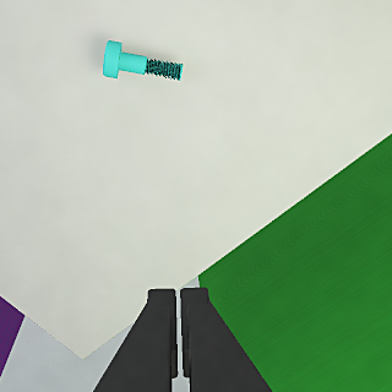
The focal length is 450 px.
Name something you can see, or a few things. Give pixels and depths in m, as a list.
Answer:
- bolt (136,64): 0.380 m

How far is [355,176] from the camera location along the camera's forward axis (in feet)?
3.198

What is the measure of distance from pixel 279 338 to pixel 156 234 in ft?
1.360

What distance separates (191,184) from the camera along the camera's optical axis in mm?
456

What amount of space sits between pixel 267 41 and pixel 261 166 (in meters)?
0.119

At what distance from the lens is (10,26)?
0.380 metres

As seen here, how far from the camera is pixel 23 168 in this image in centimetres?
43.4

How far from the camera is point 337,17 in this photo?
0.401 metres

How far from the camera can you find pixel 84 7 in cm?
38.0

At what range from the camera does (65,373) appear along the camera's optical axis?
1.690 metres

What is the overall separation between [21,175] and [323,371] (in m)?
0.517

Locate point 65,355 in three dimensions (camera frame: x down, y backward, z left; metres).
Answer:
(0.591, -1.655, 0.483)

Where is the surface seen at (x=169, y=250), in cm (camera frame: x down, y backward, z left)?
(5.9, -48.6, 2.9)

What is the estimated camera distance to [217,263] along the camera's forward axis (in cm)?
109.4
